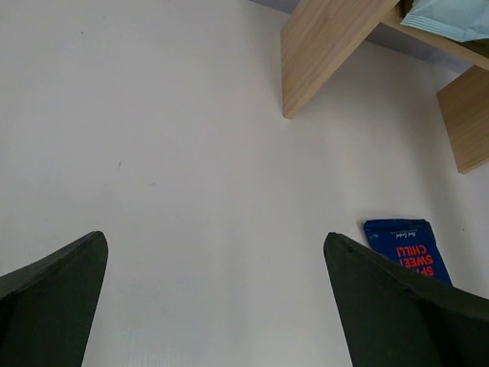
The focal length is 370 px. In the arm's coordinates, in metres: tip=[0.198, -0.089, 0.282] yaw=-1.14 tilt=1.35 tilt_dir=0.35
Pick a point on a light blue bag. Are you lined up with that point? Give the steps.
Light blue bag: pixel (481, 1)
Where the gripper would land if lowered straight down: (122, 328)
Gap right in the image ≈ 0.303 m
Gap up in the image ≈ 0.323 m
Image right, in the arm's axes = (cos(yaw), sin(yaw)) = (cos(-1.14), sin(-1.14)) = (0.418, -0.909)
Image up, in the arm's axes = (-sin(yaw), cos(yaw)) = (0.909, 0.418)
Move = gap right × image right + gap up × image up = 0.303 × (0.418, -0.909) + 0.323 × (0.909, 0.418) = (0.420, -0.140) m
Goal = tip + move = (0.198, -0.089) + (0.420, -0.140) = (0.618, -0.229) m
Distance to move = √(0.420² + (-0.140)²) = 0.443 m
Lined up (within 0.02 m)? 0.443 ≥ 0.02, so no
